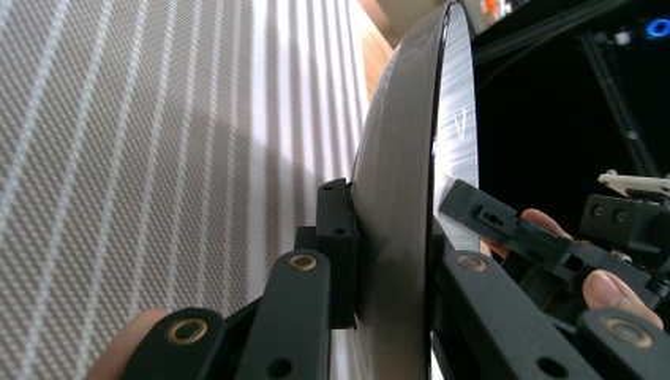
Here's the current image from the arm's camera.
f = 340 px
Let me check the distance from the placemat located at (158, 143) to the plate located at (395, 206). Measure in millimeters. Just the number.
107

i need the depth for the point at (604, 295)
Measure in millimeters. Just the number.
173

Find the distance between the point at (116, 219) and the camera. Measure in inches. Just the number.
5

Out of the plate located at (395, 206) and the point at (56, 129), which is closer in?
plate located at (395, 206)

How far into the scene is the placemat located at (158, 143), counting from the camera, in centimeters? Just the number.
14

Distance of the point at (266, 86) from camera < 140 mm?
no

